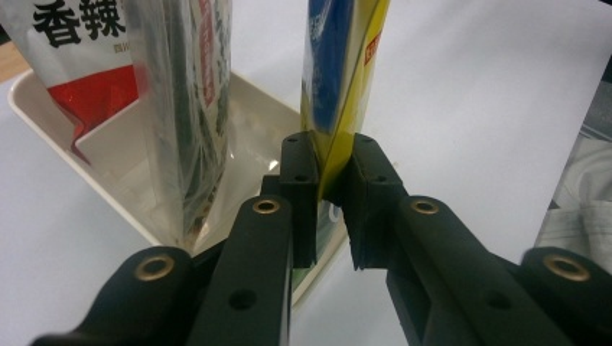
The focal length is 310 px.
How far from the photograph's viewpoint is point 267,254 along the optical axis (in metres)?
0.06

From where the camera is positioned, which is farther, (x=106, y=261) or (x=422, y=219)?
(x=106, y=261)

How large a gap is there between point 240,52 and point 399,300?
0.35 m

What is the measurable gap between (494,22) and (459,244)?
474 mm

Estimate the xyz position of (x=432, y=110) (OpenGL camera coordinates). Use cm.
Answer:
(13.5, 6.6, -32.9)

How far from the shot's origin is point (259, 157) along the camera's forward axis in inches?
11.25

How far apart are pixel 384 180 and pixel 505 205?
244 millimetres

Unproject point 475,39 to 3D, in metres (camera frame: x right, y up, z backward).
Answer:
(0.219, 0.170, -0.397)

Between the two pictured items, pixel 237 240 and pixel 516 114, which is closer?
pixel 237 240

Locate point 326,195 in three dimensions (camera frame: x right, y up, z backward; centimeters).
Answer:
(0.7, -0.8, -10.2)

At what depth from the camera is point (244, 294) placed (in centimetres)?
5.4

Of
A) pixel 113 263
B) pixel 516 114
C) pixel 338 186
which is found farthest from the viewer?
pixel 516 114

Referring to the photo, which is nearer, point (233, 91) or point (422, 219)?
point (422, 219)

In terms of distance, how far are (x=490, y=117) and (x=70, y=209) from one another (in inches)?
15.94

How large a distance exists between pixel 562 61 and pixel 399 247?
0.45 meters

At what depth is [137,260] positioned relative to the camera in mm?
62

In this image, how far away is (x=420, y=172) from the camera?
0.941ft

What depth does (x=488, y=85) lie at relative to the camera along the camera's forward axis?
35.3cm

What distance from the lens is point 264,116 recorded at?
0.29 metres

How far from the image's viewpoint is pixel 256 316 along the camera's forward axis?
1.95 inches

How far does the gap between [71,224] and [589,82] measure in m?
0.55

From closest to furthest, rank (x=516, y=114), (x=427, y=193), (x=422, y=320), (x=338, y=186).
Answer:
1. (x=422, y=320)
2. (x=338, y=186)
3. (x=427, y=193)
4. (x=516, y=114)

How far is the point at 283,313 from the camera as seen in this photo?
2.07 inches
